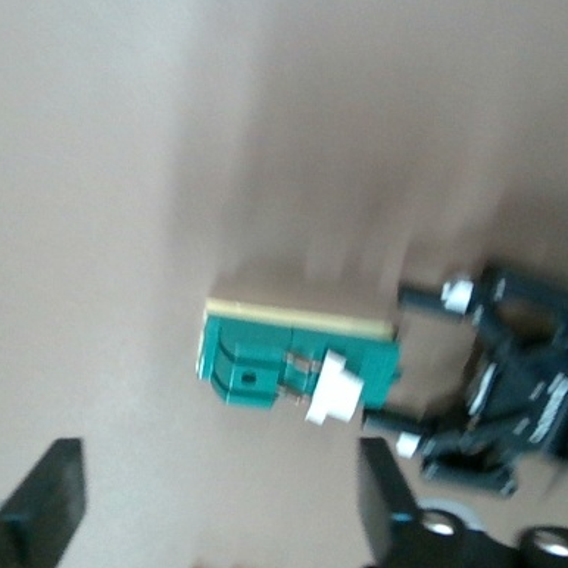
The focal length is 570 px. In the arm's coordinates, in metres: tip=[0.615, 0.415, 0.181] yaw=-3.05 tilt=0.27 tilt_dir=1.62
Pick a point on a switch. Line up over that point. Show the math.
Switch: at (295, 356)
Where the gripper would land: (236, 236)
Gap right in the image ~ 0.033 m
Gap up in the image ~ -0.060 m
Image right, in the arm's axes = (cos(yaw), sin(yaw)) = (cos(-3.05), sin(-3.05)) = (-0.996, -0.091)
Image up, in the arm's axes = (-sin(yaw), cos(yaw)) = (0.091, -0.996)
Move = gap right * image right + gap up * image up = 0.033 * (-0.996, -0.091) + (-0.060) * (0.091, -0.996) = (-0.038, 0.057) m
Goal = tip + move = (0.615, 0.415) + (-0.038, 0.057) = (0.577, 0.472) m
Length of the move = sqrt((-0.038)**2 + 0.057**2) = 0.069 m
Lined up already (within 0.02 m)? 0.069 >= 0.02, so no
